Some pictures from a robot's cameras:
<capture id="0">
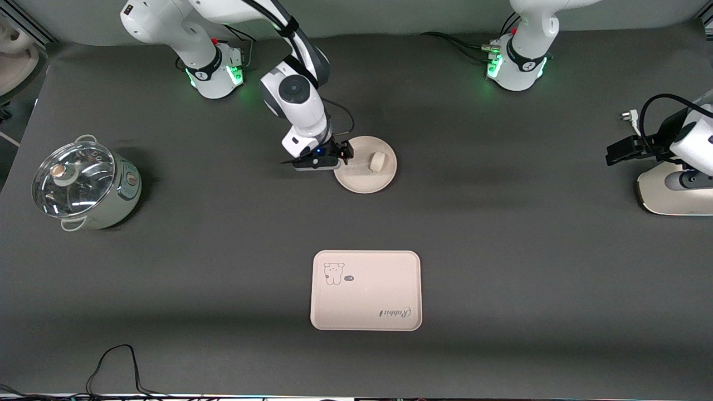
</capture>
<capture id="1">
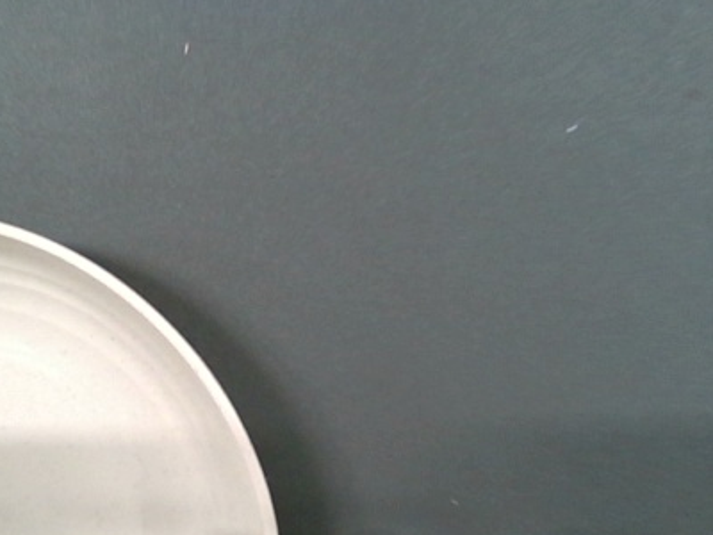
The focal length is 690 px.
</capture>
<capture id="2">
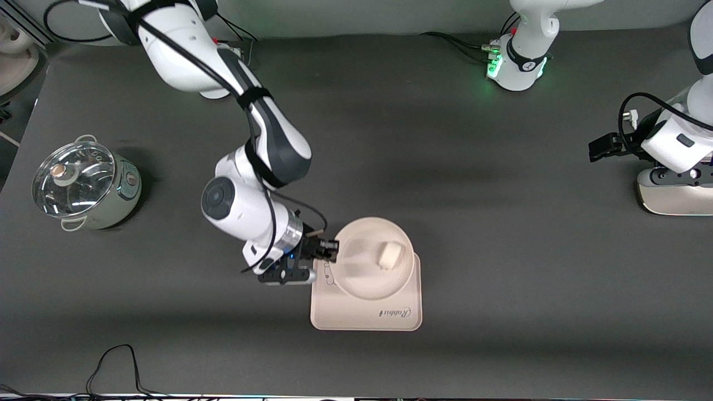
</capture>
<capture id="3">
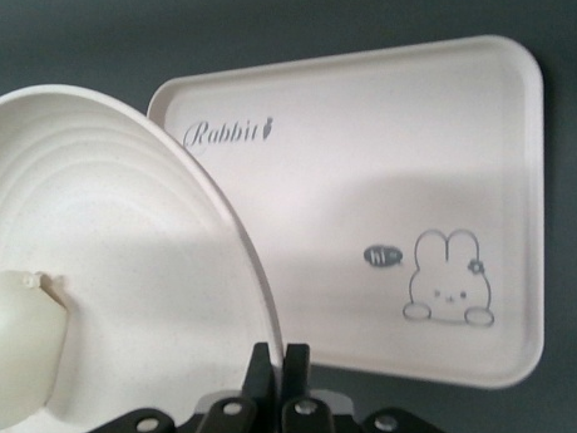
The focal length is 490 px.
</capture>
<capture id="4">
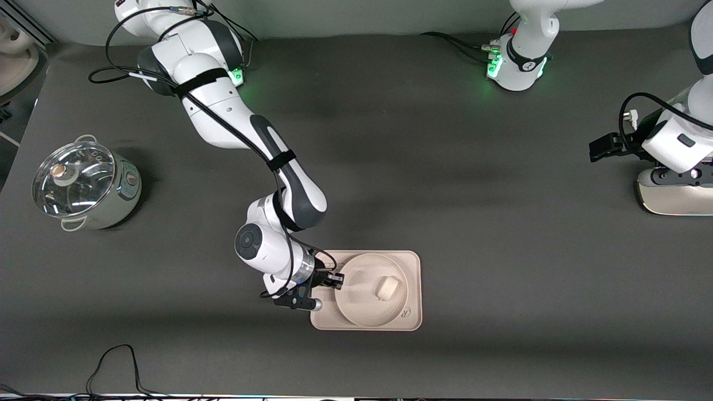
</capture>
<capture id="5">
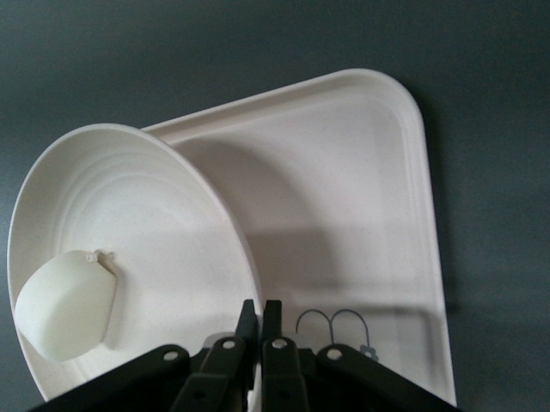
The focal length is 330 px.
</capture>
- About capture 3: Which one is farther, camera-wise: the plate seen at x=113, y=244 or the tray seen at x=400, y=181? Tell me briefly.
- Looks like the tray.
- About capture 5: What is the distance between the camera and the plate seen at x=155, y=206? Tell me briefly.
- It's 21.0 centimeters away.
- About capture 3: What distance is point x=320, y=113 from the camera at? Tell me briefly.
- Estimated at 35.3 centimeters.
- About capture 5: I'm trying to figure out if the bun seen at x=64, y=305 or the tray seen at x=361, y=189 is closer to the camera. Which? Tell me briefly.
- That's the tray.
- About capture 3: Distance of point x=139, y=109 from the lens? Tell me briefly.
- Around 42.8 centimeters.
